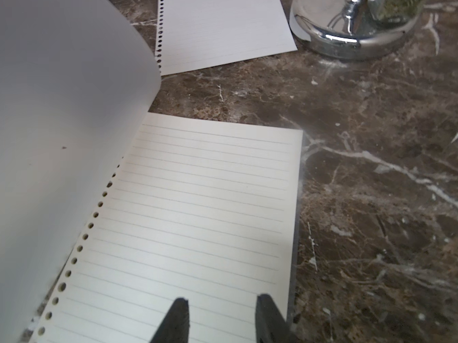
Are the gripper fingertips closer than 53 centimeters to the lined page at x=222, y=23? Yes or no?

yes

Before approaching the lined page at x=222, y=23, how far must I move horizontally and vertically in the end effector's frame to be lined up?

0.2 centimeters to the left and 12.5 centimeters up

